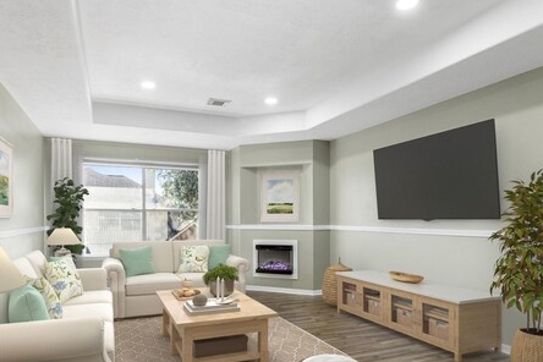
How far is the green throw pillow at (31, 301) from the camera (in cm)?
226.2
